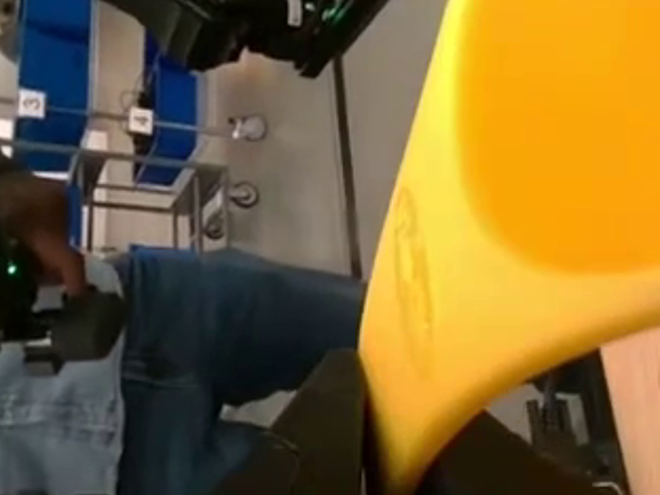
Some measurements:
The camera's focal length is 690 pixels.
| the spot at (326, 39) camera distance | 64.4 cm |
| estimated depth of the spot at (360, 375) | 9.2 cm |
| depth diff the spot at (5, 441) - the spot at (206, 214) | -278.8 cm |
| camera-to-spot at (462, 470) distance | 6.6 cm |
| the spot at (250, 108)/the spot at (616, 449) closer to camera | the spot at (616, 449) |
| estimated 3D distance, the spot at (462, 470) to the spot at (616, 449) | 32.0 cm |
